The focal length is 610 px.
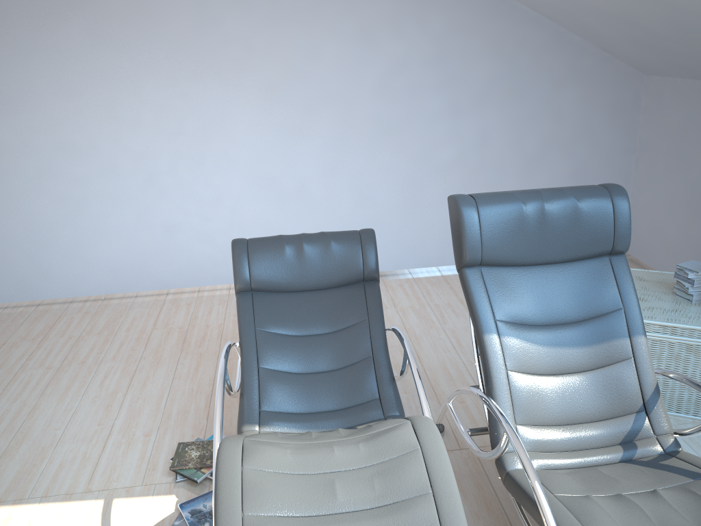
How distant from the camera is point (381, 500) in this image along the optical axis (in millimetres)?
1677

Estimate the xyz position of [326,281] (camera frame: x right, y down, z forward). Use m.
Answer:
(-0.12, 0.09, 3.03)

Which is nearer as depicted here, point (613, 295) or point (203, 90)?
point (613, 295)

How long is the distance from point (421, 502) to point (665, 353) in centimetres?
196

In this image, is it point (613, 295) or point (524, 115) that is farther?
point (524, 115)

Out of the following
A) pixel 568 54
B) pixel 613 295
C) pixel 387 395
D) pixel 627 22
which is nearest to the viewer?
pixel 613 295

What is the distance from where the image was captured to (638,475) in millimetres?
2099

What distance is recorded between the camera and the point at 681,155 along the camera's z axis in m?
4.40

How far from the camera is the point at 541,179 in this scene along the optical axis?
4951mm

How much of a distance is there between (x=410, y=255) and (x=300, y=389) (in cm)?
254

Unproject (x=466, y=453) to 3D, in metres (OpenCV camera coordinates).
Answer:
(0.55, 0.91, 2.89)

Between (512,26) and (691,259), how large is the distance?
7.04 ft

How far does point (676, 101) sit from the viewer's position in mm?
4410

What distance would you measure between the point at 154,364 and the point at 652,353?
9.42ft

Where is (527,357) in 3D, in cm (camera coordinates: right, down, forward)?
(69, 37, 238)

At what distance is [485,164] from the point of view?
4851 millimetres

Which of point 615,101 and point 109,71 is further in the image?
point 615,101

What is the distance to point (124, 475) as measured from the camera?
2.85 metres

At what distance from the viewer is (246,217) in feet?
15.6

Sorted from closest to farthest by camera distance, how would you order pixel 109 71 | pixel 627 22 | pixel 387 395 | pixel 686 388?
pixel 387 395
pixel 686 388
pixel 627 22
pixel 109 71

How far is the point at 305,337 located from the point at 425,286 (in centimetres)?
212

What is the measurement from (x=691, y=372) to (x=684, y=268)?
54 cm

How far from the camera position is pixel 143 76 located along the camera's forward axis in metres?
4.33
